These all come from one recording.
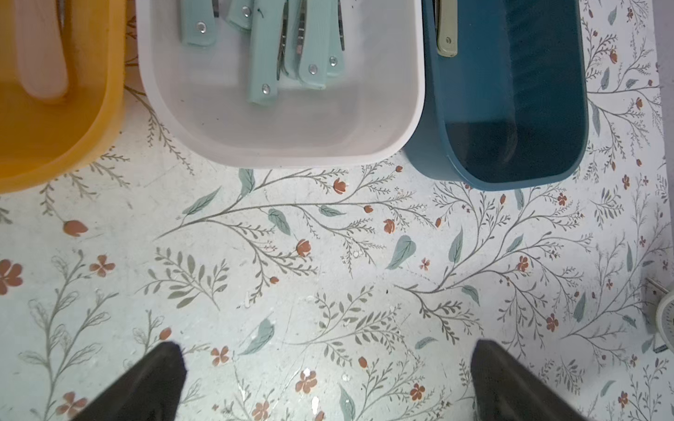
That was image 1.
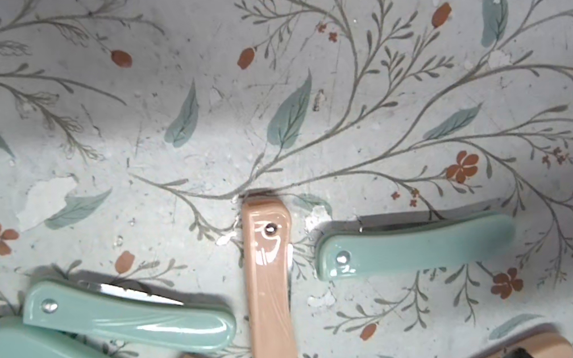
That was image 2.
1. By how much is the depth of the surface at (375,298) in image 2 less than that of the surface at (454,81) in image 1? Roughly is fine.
8 centimetres
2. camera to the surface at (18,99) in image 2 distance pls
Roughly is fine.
14 centimetres
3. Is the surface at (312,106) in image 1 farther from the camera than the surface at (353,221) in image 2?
Yes
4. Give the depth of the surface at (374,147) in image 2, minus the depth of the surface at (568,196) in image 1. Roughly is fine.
-17 centimetres
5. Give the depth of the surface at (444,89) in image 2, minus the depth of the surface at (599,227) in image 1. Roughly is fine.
-19 centimetres
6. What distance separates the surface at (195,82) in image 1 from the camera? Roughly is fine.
20 centimetres
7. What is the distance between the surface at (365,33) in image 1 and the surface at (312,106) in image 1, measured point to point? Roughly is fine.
7 centimetres
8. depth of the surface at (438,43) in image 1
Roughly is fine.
27 centimetres
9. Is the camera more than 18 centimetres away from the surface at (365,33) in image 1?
Yes
